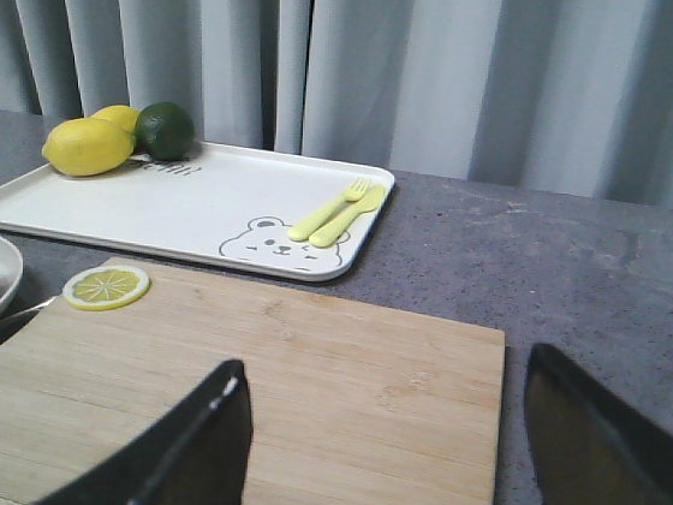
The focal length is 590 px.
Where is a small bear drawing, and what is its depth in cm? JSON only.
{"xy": [266, 244], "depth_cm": 56.0}
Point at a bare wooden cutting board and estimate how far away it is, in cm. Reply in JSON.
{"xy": [377, 398], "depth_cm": 36.7}
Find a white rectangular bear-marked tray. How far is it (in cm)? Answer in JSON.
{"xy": [222, 206], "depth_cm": 62.8}
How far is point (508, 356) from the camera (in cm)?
43.8
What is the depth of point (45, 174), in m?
0.649
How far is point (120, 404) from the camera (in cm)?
34.9
